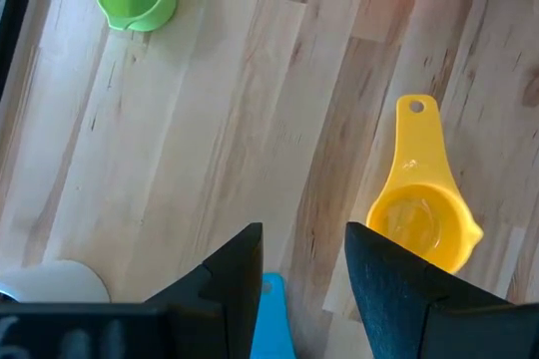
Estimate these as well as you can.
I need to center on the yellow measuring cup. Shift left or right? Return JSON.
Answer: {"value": "right"}
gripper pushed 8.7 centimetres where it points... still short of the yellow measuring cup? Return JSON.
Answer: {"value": true}
